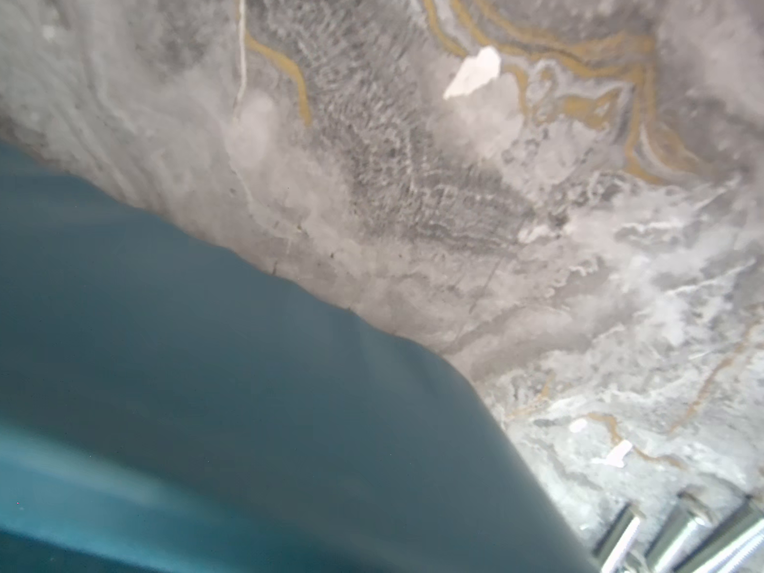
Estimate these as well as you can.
Input: Current distance from fingertips to the screw @ (688, 517)? In mm, please. Number only.
Output: 117
